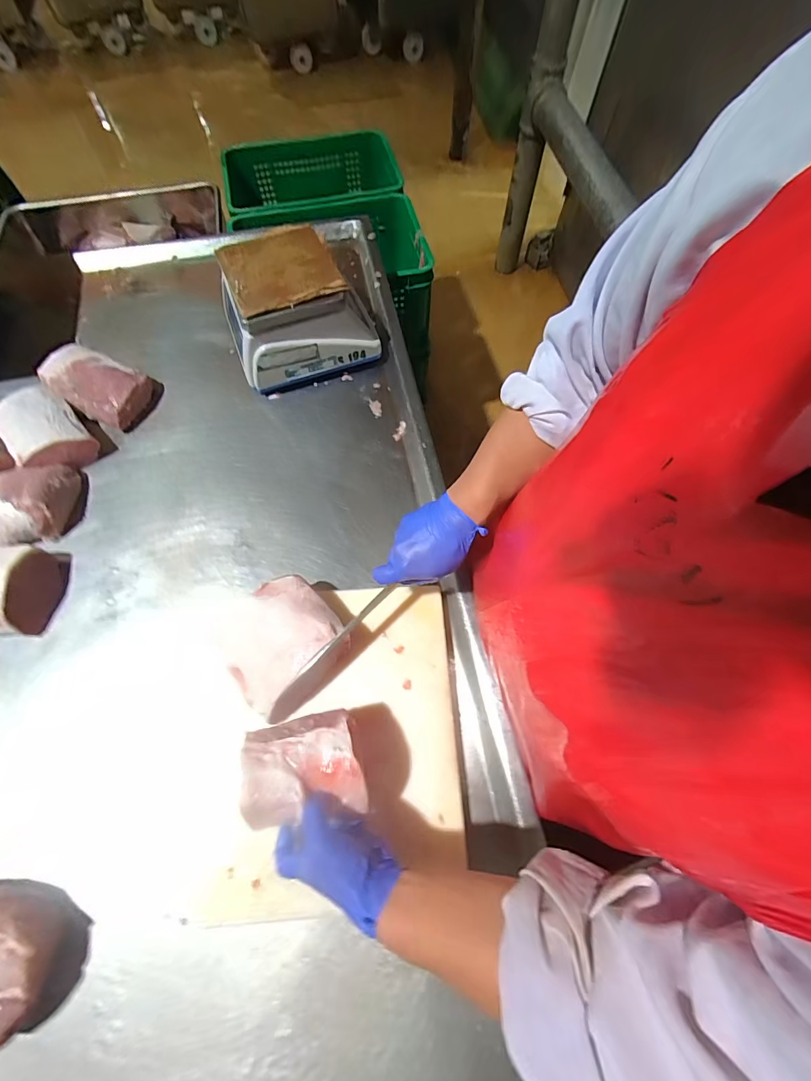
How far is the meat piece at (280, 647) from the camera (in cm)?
52.2
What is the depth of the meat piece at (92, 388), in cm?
73.0
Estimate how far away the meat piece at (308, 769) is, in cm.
41.6
